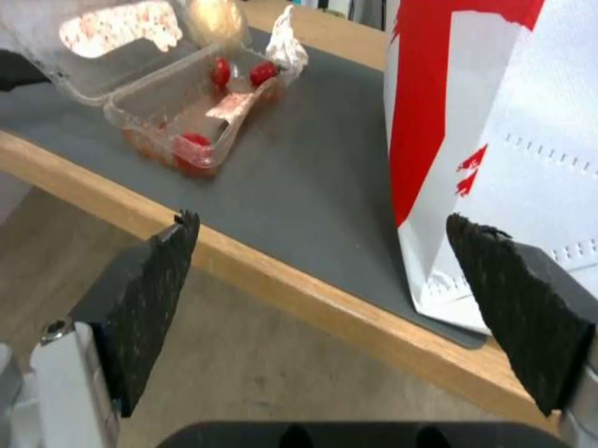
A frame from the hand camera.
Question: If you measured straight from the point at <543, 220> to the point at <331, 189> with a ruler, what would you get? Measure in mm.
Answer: about 158 mm

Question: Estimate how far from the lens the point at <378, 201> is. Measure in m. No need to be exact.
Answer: about 0.28 m

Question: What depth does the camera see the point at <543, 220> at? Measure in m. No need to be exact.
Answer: about 0.16 m

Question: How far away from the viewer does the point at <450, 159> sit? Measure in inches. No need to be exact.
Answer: about 7 in

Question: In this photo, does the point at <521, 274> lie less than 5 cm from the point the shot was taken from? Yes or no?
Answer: no

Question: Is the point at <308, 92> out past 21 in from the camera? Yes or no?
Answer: no

